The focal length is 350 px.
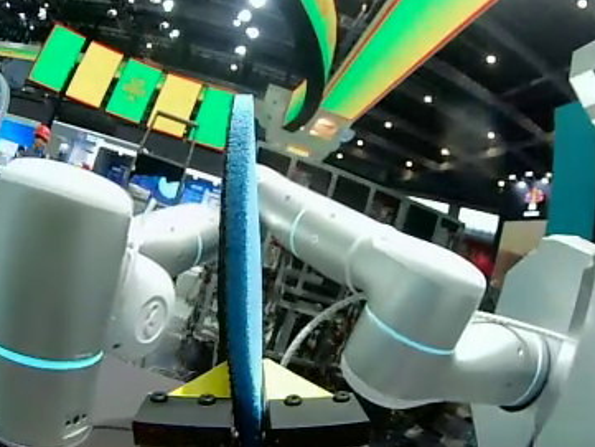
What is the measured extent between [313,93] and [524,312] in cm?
616.0

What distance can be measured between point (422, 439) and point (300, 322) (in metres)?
1.390

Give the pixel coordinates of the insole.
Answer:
(241, 335)

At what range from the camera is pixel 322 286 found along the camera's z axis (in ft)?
8.220

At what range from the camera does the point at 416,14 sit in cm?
382.4

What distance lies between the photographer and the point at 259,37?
18.454ft

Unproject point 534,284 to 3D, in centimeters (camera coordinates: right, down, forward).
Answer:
(37.6, 9.1, 45.1)

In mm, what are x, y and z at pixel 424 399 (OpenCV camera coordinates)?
(151, 201, 349)

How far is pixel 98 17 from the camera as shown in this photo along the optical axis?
17.361 feet

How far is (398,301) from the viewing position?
0.347 metres

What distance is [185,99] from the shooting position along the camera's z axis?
631.9 cm

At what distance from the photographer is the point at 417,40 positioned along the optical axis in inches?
166.08

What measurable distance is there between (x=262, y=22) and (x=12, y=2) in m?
5.680

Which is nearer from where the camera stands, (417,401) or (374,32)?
(417,401)

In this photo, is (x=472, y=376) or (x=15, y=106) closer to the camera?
(x=472, y=376)

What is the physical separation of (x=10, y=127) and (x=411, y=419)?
25.211 ft

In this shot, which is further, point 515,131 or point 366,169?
point 366,169

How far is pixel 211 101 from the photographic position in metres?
6.431
